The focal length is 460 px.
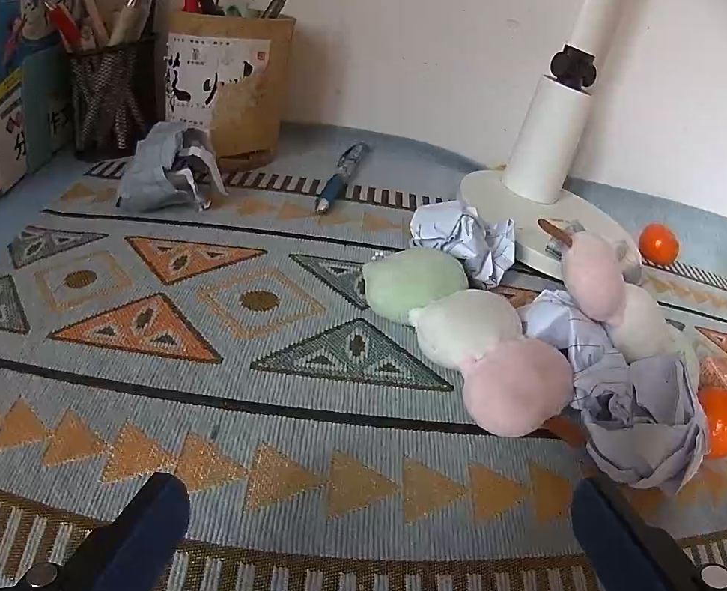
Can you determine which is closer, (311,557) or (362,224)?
(311,557)

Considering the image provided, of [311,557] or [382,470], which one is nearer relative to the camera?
[311,557]

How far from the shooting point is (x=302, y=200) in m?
0.314

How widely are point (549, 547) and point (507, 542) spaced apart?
1.8 cm

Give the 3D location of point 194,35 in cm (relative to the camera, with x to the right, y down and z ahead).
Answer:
(-11.6, -18.2, 26.7)

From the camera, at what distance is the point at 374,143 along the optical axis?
0.412 metres

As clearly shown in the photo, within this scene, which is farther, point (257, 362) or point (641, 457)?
point (257, 362)

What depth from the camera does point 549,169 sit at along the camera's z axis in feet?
1.119

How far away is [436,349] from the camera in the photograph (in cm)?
19.1

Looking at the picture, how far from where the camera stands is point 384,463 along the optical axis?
16.2 cm

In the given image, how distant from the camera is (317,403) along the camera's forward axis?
17.9 centimetres

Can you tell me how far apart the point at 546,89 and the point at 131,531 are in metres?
0.363

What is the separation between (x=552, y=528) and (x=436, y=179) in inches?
11.93

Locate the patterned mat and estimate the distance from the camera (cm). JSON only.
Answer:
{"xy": [247, 519], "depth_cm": 13.5}

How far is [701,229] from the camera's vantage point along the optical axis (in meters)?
0.422

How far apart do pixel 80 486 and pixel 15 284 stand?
0.138 metres

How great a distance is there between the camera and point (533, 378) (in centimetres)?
17.2

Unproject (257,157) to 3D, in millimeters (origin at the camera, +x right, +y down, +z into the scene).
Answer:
(-82, -108, 342)
